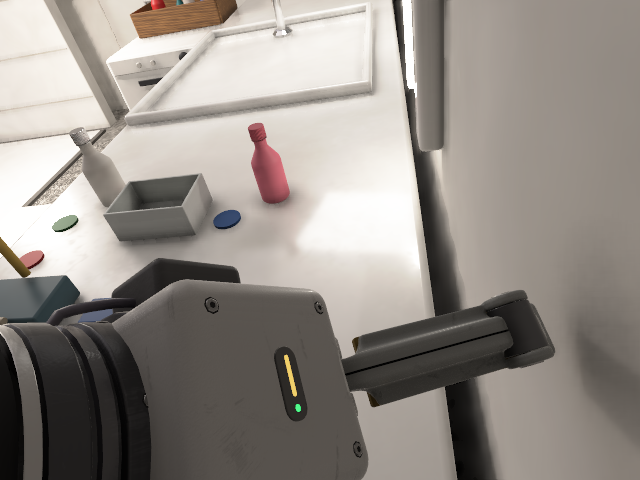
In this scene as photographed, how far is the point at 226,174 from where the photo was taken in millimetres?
1015

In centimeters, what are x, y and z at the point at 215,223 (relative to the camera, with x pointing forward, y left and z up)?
(85.7, 20.8, 3.3)

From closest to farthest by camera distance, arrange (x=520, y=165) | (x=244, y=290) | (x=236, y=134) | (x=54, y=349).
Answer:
(x=54, y=349), (x=244, y=290), (x=520, y=165), (x=236, y=134)

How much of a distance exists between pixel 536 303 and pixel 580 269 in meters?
0.076

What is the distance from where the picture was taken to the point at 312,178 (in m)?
0.931

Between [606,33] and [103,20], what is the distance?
443.2 cm

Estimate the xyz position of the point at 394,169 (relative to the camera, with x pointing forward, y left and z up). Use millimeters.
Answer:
(899, -156, 147)

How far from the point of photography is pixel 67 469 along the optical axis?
0.083 metres

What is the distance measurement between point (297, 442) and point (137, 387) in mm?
40

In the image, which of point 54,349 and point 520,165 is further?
point 520,165

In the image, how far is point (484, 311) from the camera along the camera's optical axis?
16.2 cm

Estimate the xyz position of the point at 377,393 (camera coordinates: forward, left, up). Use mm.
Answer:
(144, -19, -51)

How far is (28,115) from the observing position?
3.913 metres

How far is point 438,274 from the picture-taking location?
102.3 centimetres

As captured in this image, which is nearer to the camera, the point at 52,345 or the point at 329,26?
the point at 52,345

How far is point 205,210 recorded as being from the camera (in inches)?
35.30

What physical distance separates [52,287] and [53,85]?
3.772 meters

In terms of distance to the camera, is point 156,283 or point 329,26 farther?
point 329,26

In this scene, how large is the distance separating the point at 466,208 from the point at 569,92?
0.329m

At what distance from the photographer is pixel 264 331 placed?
11.4 cm

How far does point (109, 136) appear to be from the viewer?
147.89 inches

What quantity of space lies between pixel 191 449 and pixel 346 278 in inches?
23.58

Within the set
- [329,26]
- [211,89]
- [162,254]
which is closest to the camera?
[162,254]
